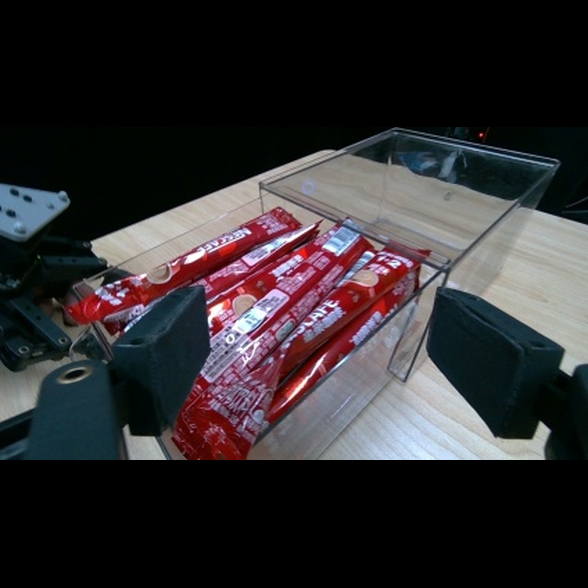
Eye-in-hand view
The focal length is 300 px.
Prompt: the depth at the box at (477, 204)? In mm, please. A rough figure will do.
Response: 299 millimeters

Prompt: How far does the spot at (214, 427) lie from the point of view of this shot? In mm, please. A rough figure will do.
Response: 106 millimeters

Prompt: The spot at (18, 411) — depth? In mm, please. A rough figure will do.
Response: 236 millimeters

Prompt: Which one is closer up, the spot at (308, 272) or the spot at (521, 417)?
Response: The spot at (521, 417)

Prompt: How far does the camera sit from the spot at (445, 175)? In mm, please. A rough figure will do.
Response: 309 millimeters

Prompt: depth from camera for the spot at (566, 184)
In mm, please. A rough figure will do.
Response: 1161 millimeters

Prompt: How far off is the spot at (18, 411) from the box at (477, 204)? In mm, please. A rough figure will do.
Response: 444 millimeters

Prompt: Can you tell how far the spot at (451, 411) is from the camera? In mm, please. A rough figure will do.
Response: 211 millimeters

